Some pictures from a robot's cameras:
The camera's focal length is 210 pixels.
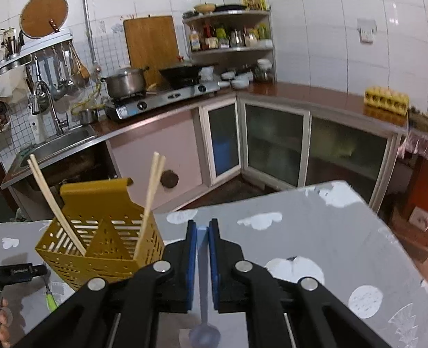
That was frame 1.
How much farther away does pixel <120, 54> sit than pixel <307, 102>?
Around 0.26 metres
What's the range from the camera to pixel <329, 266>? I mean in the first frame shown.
Around 0.27 metres
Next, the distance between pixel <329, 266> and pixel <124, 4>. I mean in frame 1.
Around 1.87 metres
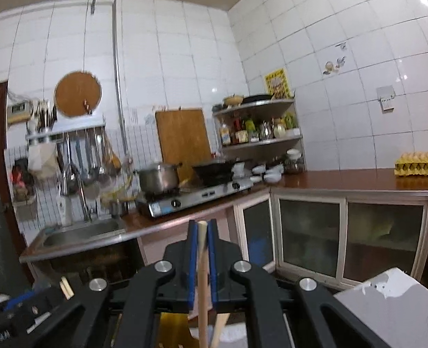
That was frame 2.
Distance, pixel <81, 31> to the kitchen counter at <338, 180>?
Around 2.23 metres
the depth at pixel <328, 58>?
Around 1.33 metres
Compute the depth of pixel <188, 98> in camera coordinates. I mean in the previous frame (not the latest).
Around 1.28 metres
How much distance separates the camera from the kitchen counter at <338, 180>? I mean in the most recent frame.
Around 1.19 metres
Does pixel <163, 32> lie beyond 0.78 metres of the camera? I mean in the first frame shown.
Yes
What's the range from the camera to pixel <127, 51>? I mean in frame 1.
Around 1.32 metres
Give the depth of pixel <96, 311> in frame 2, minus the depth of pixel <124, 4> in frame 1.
-1.07 metres
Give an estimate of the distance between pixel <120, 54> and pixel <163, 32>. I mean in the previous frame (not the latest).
Around 0.40 metres
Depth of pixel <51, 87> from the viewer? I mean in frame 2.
Around 1.12 metres
